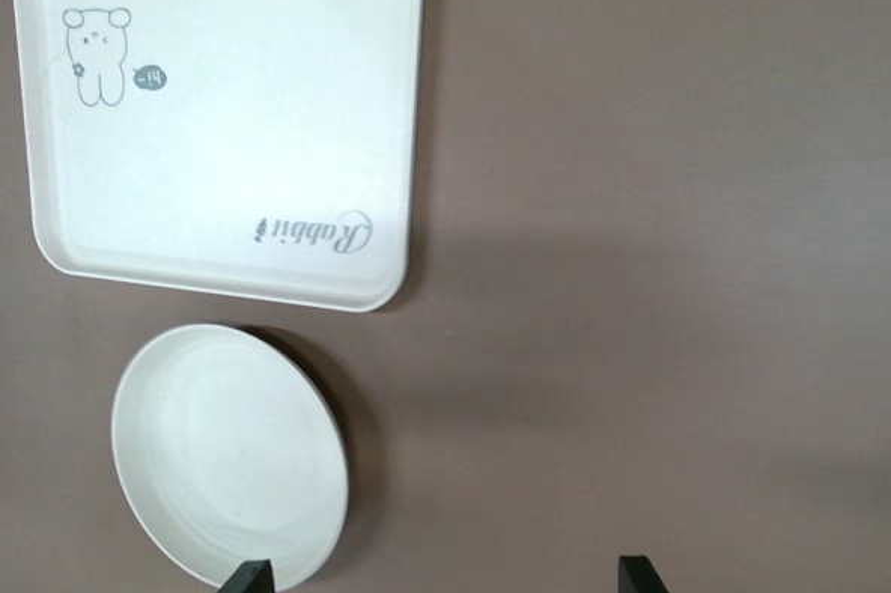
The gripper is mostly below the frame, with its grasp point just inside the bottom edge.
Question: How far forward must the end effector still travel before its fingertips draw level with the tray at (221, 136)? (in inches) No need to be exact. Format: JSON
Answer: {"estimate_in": 10}

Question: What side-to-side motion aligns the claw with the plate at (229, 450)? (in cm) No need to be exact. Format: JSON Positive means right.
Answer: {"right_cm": -18}

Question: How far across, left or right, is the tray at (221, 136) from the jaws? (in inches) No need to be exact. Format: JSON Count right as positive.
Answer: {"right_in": -6}

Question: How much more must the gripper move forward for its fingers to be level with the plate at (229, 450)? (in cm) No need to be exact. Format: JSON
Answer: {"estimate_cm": 27}

